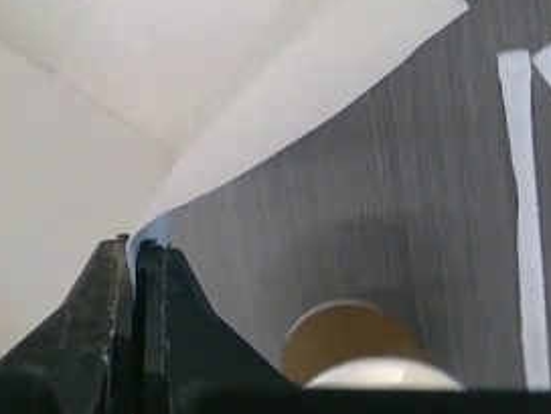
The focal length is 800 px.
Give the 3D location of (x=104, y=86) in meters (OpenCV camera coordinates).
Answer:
(-0.076, -0.054, 0.345)

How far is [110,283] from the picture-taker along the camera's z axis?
4.64 inches

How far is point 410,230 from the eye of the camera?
0.40m

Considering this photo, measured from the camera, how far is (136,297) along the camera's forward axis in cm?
11.4

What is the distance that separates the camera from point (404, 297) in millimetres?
413

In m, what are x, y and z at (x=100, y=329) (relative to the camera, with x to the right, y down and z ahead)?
(-0.022, 0.015, 0.099)

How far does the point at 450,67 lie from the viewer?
15.01 inches

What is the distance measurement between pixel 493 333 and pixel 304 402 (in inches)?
15.95

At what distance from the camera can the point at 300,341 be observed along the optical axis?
381 millimetres

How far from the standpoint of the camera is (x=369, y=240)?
1.322 ft

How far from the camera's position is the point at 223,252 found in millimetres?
399

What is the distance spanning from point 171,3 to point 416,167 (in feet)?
0.47

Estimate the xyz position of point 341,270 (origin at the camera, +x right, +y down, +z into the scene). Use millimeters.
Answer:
(31, 31, 406)

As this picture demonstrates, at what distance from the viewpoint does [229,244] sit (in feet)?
1.30
